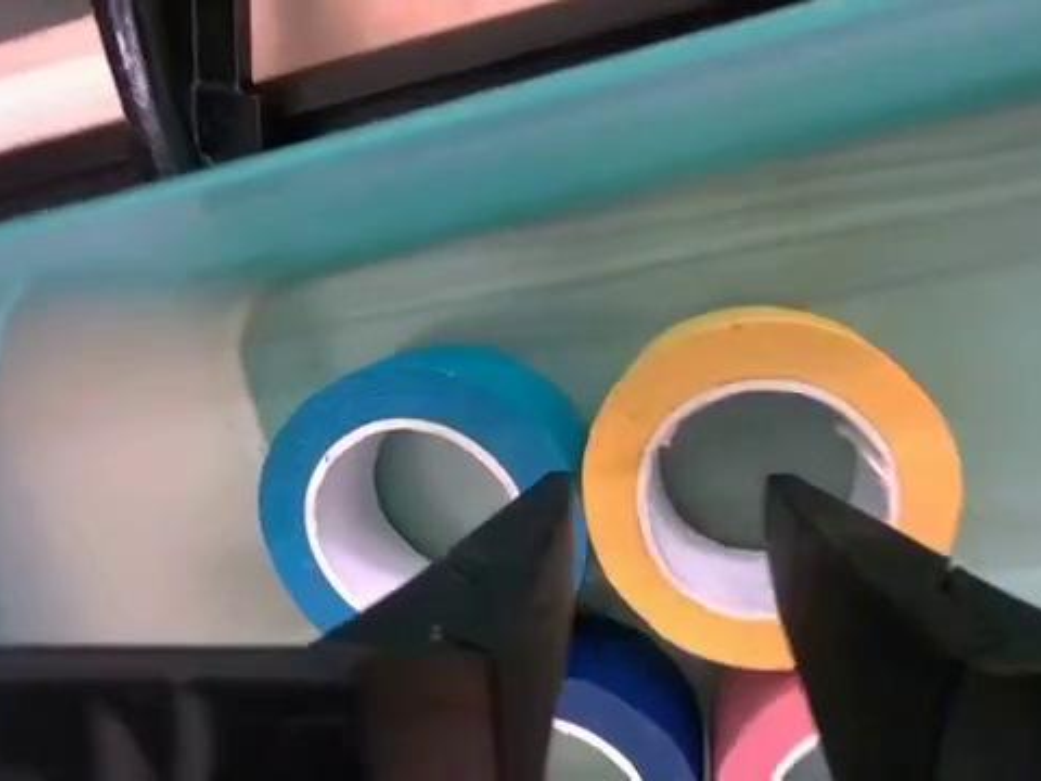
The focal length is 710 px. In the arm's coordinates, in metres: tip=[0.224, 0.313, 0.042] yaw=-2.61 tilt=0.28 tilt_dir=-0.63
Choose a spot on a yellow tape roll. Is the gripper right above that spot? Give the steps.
Yellow tape roll: pixel (692, 582)
Spot straight below the gripper: (677, 480)
Gap right in the picture ≈ 0.003 m
Gap up in the picture ≈ -0.015 m
Picture right, in the arm's axes = (cos(yaw), sin(yaw)) = (cos(-2.61), sin(-2.61)) = (-0.862, -0.507)
Picture up, in the arm's axes = (-sin(yaw), cos(yaw)) = (0.507, -0.862)
Move = gap right * picture right + gap up * picture up = 0.003 * (-0.862, -0.507) + (-0.015) * (0.507, -0.862) = (-0.010, 0.011) m
Goal = tip + move = (0.224, 0.313) + (-0.010, 0.011) = (0.214, 0.324) m
Distance to move = sqrt((-0.010)^2 + 0.011^2) = 0.015 m
Lined up (within 0.02 m)? 0.015 < 0.02, so yes
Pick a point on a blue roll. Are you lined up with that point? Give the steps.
Blue roll: pixel (630, 708)
Spot straight below the gripper: (677, 480)
Gap right in the picture ≈ -0.008 m
Gap up in the picture ≈ -0.038 m
Picture right, in the arm's axes = (cos(yaw), sin(yaw)) = (cos(-2.61), sin(-2.61)) = (-0.862, -0.507)
Picture up, in the arm's axes = (-sin(yaw), cos(yaw)) = (0.507, -0.862)
Move = gap right * picture right + gap up * picture up = -0.008 * (-0.862, -0.507) + (-0.038) * (0.507, -0.862) = (-0.012, 0.037) m
Goal = tip + move = (0.224, 0.313) + (-0.012, 0.037) = (0.212, 0.350) m
Distance to move = sqrt((-0.012)^2 + 0.037^2) = 0.039 m
Lined up (within 0.02 m)? 0.039 >= 0.02, so no
